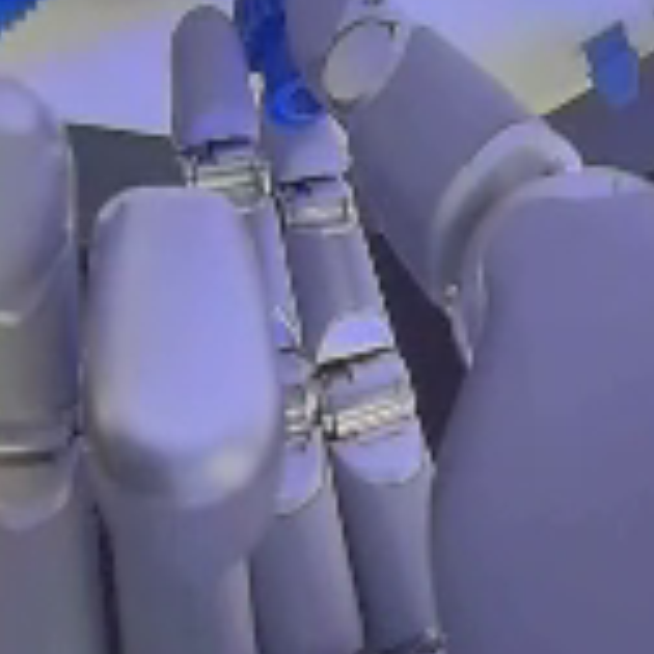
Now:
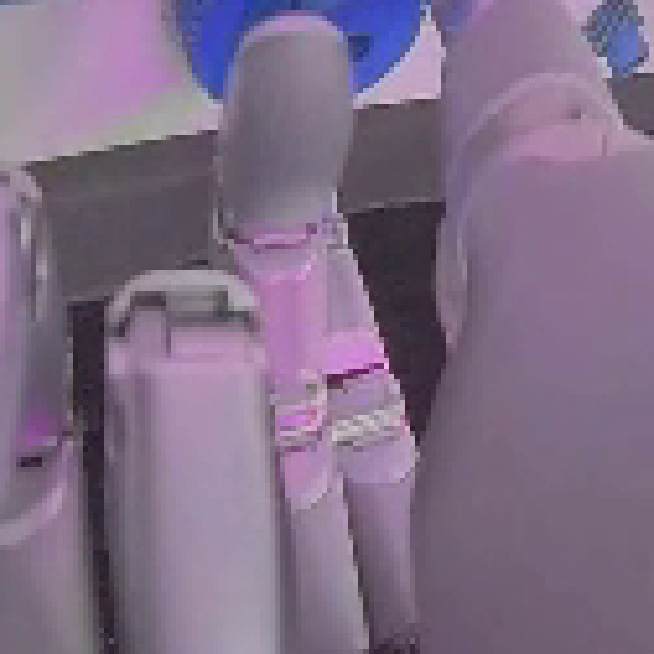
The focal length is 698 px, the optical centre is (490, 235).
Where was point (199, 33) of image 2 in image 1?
out of view
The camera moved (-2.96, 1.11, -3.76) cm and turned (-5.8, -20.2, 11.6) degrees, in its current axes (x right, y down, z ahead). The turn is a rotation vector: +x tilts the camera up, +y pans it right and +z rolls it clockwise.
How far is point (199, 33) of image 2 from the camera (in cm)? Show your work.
Match in image 1: out of view, so can't triangulate
Depth by eye ≈ 11.8 cm
